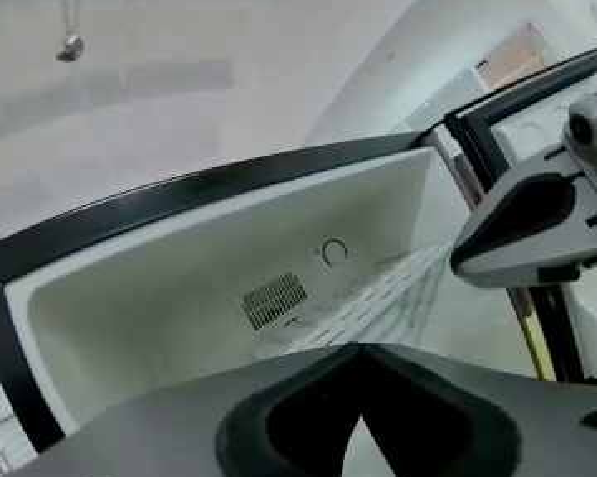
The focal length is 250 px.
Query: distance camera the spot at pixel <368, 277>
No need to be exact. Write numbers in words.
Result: forty centimetres
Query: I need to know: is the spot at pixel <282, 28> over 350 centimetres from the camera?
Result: no
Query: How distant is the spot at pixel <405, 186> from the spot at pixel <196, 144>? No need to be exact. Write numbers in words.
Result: three hundred sixty-three centimetres
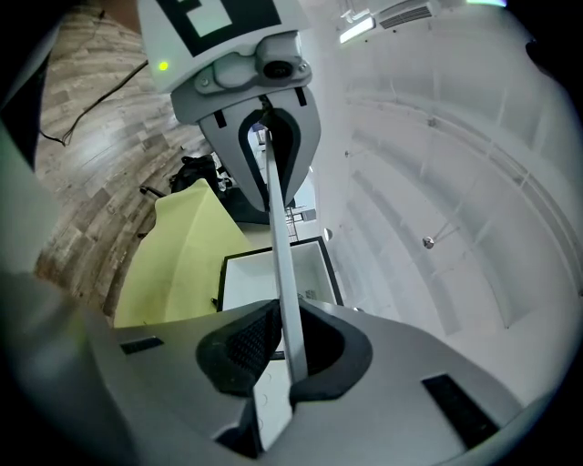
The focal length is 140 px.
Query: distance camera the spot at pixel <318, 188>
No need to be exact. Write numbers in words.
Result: four hundred fifty-one centimetres
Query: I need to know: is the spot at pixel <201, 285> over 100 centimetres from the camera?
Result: no
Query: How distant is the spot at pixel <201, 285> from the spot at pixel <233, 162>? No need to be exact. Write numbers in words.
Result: fifty-two centimetres
